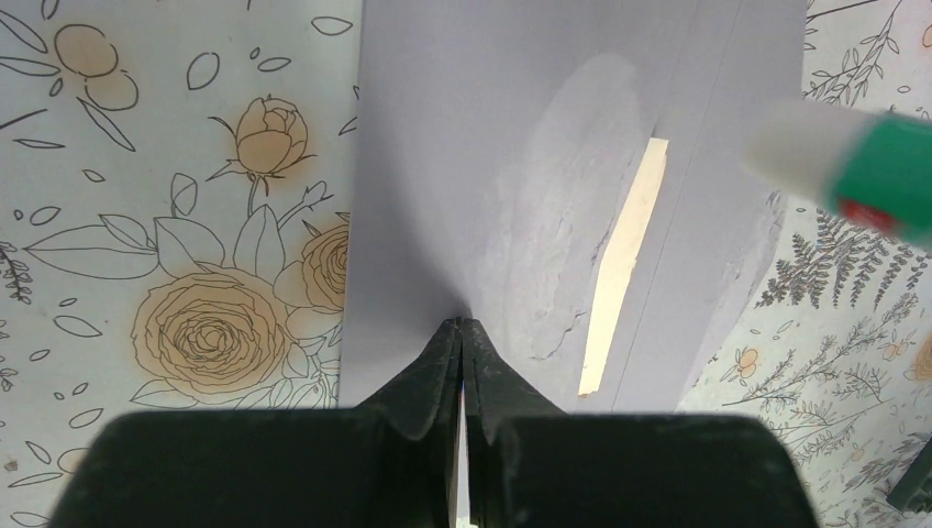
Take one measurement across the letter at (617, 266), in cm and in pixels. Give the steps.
True span ≈ 9.8 cm
Endpoints: (578, 395), (656, 138)
Apparent span = √((656 − 578)² + (395 − 138)²) = 269 px
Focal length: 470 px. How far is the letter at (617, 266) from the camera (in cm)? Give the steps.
Distance = focal length × true span / apparent span = 470 × 9.8 / 269 = 17.1 cm
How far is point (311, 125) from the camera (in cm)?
11.7
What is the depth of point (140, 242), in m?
0.114
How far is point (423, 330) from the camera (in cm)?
14.9
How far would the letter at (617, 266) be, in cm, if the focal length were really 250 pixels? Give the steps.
Distance = focal length × true span / apparent span = 250 × 9.8 / 269 = 9.1 cm
